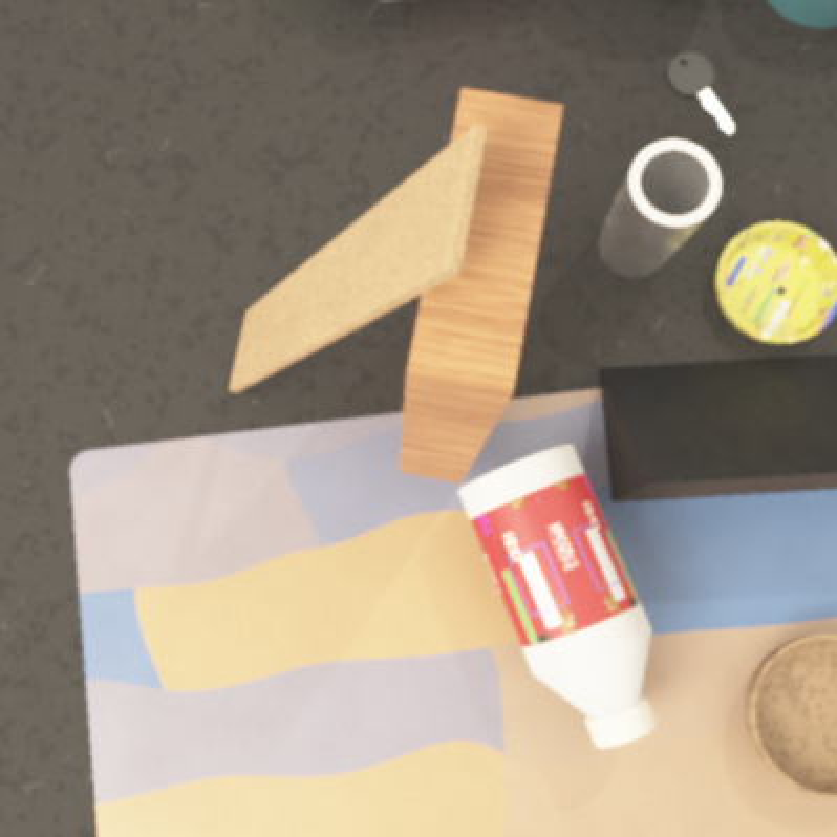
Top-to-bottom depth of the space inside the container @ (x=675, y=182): 67 millimetres
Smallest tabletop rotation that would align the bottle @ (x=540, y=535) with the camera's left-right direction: 68 deg
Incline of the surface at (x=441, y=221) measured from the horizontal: 65 deg
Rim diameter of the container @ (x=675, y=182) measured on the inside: 33 millimetres
